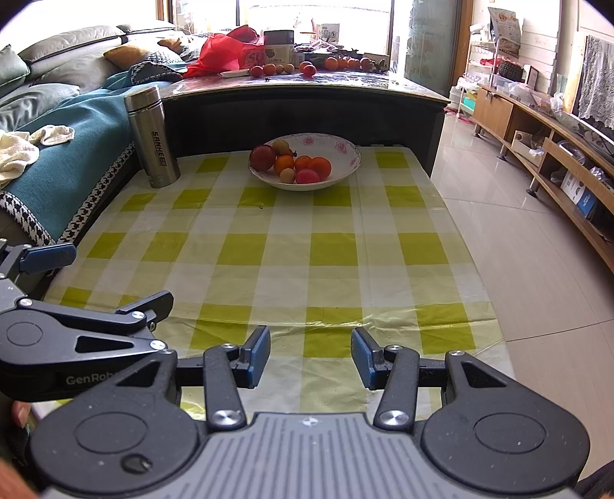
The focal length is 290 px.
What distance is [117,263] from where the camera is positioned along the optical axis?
33.1cm

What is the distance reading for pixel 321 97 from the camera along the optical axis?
0.450 metres

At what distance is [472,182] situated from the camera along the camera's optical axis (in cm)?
111.7

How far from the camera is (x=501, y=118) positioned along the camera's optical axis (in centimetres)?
124.1

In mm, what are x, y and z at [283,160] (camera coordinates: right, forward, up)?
(-42, 434, 170)

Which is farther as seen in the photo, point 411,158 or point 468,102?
point 468,102

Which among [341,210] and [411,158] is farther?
[411,158]

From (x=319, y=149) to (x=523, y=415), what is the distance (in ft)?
1.680

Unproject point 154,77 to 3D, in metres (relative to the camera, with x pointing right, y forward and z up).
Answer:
(-0.485, 0.653, 0.592)

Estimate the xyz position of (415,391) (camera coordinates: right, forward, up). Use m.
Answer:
(0.029, 0.068, -0.034)

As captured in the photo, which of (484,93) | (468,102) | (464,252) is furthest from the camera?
(468,102)

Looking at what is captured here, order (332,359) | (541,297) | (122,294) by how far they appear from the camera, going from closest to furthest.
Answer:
(332,359) → (122,294) → (541,297)

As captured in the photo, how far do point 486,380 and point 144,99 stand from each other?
0.516 meters

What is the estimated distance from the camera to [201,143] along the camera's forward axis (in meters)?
0.517

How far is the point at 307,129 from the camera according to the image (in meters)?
0.504

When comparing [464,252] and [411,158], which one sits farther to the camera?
[411,158]

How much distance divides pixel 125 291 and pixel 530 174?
6.037 feet

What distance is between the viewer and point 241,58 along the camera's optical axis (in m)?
0.616

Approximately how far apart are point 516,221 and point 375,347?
1143 millimetres

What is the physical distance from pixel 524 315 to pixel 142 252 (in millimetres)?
854

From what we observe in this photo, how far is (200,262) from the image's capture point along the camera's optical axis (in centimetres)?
33.4

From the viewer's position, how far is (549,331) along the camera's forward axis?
0.554m

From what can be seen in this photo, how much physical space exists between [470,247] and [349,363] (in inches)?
28.98
